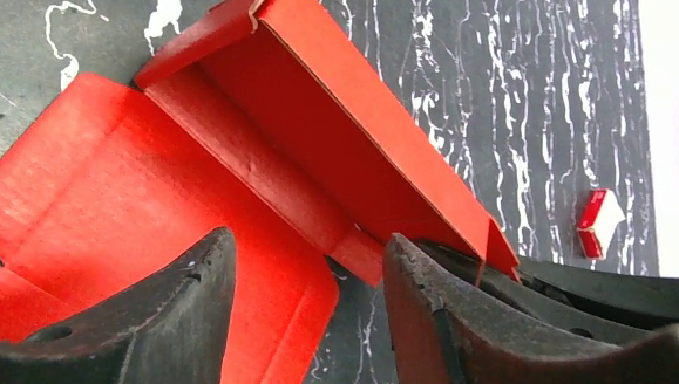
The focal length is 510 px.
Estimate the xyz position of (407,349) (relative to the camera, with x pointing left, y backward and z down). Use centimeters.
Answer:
(-1.4, -10.8, 3.3)

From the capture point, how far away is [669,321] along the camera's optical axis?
199mm

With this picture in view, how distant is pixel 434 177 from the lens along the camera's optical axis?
0.621 ft

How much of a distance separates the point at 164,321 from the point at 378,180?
13.0 centimetres

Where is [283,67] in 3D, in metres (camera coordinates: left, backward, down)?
(0.018, -0.161, -0.040)

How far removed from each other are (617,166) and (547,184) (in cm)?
20.4

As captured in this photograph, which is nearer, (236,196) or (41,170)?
(41,170)

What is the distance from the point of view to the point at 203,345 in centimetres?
10.5

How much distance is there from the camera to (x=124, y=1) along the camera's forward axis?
7.60 inches

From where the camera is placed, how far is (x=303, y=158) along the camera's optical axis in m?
0.22

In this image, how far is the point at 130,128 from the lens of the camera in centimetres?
19.1

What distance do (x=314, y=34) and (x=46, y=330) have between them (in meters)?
0.11

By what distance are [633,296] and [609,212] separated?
35.8cm

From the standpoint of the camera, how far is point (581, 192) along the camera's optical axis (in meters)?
0.52

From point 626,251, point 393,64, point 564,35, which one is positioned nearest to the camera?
point 393,64

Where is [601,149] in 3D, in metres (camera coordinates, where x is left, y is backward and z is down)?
(-0.290, -0.574, -0.048)

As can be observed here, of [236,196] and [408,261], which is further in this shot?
[236,196]

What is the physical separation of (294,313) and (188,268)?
0.475 feet

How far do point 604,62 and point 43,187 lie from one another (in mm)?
624

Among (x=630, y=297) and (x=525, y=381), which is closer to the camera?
(x=525, y=381)

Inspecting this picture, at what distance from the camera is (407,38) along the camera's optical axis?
327 millimetres

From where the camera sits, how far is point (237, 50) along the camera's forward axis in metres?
0.17

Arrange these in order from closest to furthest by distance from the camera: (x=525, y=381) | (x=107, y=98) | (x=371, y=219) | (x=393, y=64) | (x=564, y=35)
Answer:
1. (x=525, y=381)
2. (x=107, y=98)
3. (x=371, y=219)
4. (x=393, y=64)
5. (x=564, y=35)
